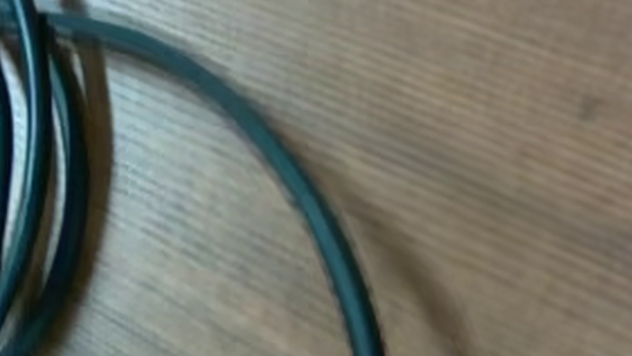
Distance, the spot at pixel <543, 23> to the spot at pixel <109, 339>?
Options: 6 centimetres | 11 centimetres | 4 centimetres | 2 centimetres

11 centimetres

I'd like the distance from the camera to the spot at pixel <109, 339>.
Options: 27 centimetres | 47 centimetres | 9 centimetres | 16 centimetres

16 centimetres

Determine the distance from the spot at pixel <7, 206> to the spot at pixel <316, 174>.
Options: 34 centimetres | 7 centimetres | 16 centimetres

7 centimetres

